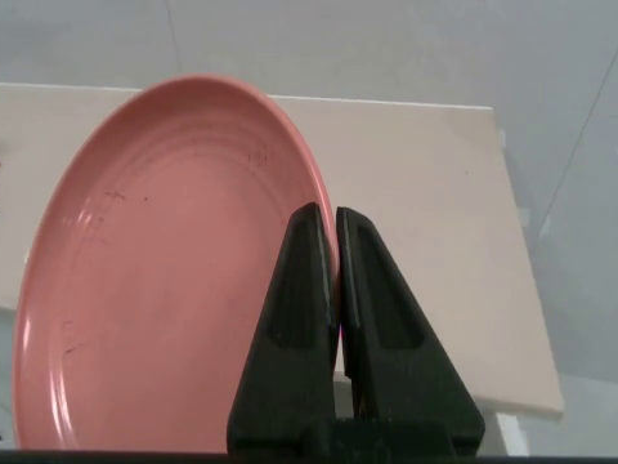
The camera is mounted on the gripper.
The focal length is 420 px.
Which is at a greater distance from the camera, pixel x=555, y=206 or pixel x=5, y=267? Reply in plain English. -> pixel x=555, y=206
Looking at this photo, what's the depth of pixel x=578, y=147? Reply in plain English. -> About 753 mm.
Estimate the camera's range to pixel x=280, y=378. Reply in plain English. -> Roughly 71 mm from the viewpoint.
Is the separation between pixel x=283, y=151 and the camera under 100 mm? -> nope
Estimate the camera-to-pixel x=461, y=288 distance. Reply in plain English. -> Looks like 489 mm.
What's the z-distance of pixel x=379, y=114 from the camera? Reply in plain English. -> The camera is 778 mm from pixel x=379, y=114.
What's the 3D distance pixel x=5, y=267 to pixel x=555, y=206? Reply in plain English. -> Best guess: 928 mm.
